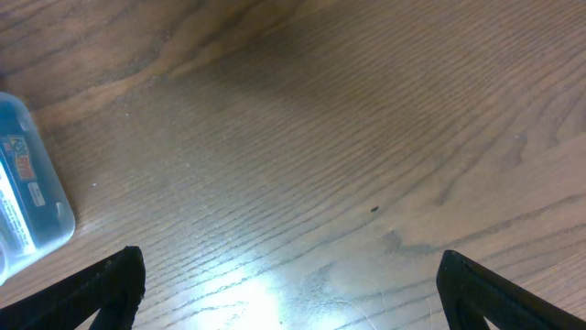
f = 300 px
[request] how far sideways is the container seen at [37, 220] from the tool tip
(A) right 16.0cm
(B) left 16.0cm
[reply] B
[request] Tool tip moves 6cm along its heading. Still short of the container seen at [37, 220] afterwards?
(A) Yes
(B) No
[reply] A
